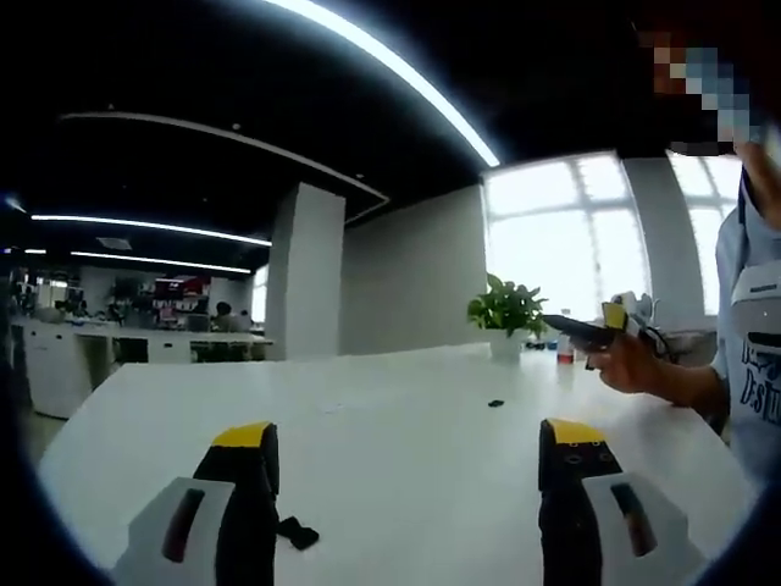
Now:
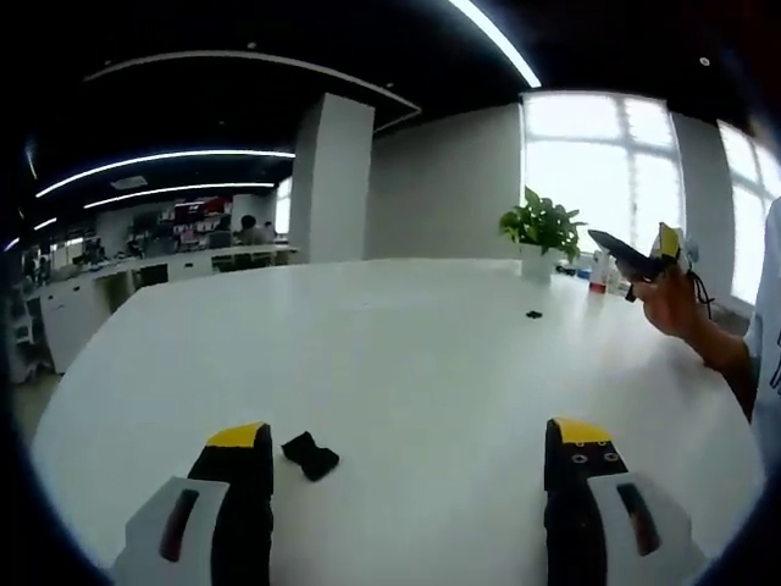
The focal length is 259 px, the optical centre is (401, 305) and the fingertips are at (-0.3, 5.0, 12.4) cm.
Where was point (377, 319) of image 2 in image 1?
[351, 418]
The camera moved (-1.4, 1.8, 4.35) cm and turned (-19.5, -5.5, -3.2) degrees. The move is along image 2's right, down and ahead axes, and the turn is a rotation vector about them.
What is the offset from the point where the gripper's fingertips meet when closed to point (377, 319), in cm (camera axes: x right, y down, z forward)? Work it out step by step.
In image 1: (351, 418)
Lens distortion: small
With the camera's turn undone = (351, 418) rotated by (19.5, 5.5, 3.2) degrees = (376, 321)
Disparity in y = 321 - 319 = 2 px, too small to triangulate
Depth by eye ≈ 36.0 cm
Right of the camera = (x - centre x) × depth / focal length = (377 - 401) × 36.0 / 259 = -3.3 cm
Down from the camera = (y - centre y) × depth / focal length = (319 - 305) × 36.0 / 259 = 1.9 cm
Offset = (right, down, depth) - fingertips = (-3.3, 1.9, 36.0) - (-0.3, 5.0, 12.4) = (-3.0, -3.1, 23.6) cm
Would the fingertips close on that exact spot? no
